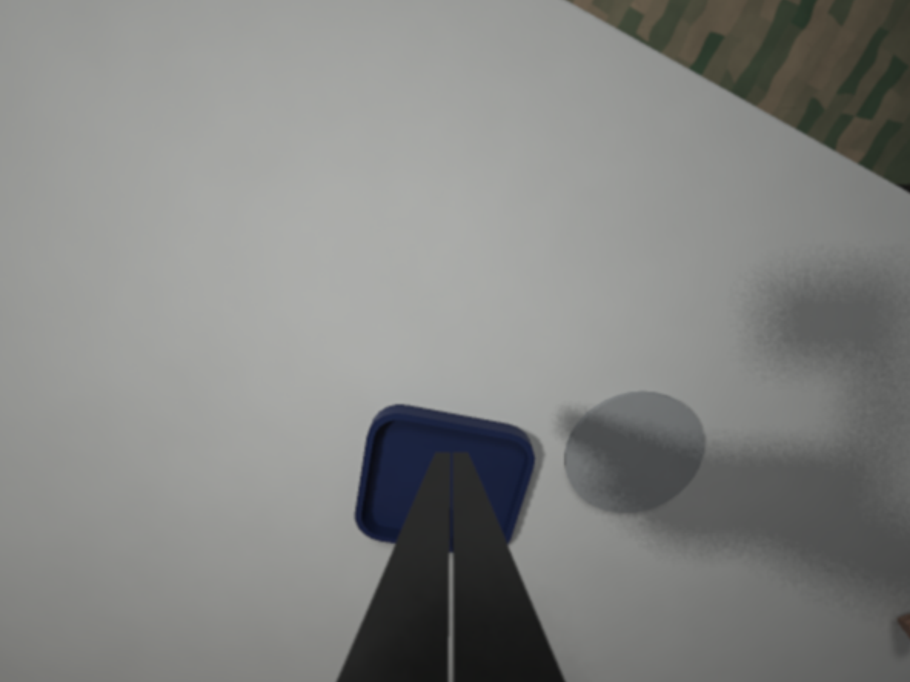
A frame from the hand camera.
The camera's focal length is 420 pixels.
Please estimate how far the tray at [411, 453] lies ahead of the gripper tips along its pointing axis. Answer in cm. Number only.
10.1

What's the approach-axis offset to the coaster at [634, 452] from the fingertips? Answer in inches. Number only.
3.9

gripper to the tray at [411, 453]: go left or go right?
left

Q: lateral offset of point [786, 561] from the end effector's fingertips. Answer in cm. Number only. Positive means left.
-24.4

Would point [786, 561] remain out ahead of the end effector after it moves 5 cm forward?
Yep.

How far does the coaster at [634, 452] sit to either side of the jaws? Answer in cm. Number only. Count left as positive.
-11.6

